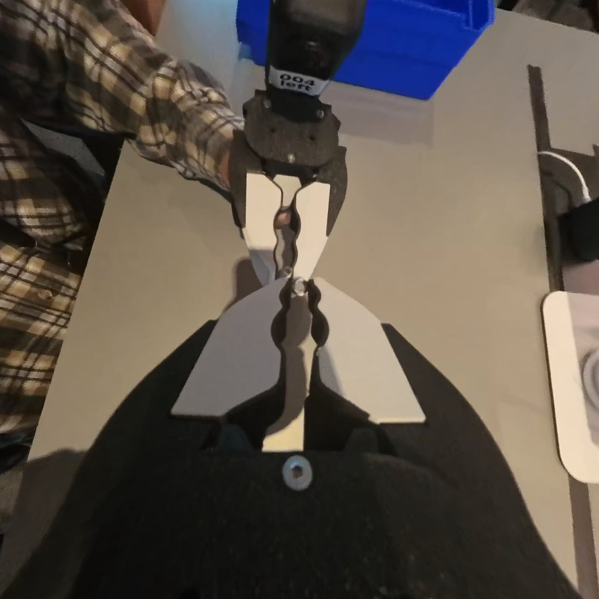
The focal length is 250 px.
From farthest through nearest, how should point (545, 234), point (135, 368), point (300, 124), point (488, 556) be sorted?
point (545, 234) → point (135, 368) → point (300, 124) → point (488, 556)

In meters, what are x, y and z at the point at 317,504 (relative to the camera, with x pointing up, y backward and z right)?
(-0.037, -0.045, 0.003)

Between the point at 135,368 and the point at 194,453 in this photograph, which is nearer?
the point at 194,453

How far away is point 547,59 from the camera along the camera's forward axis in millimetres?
430

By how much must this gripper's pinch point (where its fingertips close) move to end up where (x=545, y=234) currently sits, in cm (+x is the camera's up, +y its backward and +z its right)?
(8.4, -21.6, 35.1)

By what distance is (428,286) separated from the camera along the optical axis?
32.2cm

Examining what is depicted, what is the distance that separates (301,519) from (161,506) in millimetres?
25

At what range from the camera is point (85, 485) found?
1.97 inches

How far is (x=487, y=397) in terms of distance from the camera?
30.2 centimetres

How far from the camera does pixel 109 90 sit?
26.6 centimetres

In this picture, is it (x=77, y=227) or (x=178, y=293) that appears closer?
(x=178, y=293)

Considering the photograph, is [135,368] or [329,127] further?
[135,368]

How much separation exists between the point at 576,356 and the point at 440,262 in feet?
0.680

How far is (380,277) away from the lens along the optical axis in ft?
1.043

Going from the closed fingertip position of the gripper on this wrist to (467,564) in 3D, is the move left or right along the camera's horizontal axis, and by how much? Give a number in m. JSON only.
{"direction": "right", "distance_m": 0.026}

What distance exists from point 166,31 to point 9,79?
0.204 metres

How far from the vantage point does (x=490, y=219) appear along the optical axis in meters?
0.353

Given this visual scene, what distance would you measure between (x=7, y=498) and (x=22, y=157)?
1198 mm

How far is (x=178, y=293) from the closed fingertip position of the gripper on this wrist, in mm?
198

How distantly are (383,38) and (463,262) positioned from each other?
0.294 metres

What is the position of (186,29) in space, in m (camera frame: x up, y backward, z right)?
(0.384, -0.357, -0.161)

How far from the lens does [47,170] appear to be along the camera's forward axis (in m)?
0.304

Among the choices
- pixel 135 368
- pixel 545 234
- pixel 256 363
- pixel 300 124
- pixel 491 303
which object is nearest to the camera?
pixel 256 363

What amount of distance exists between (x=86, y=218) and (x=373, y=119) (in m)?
0.430

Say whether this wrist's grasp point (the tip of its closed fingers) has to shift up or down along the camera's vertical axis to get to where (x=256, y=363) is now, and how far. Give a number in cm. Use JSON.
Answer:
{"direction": "down", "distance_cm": 2.9}

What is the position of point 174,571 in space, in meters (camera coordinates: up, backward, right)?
(-0.041, -0.038, -0.019)

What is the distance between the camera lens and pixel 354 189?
33.9cm
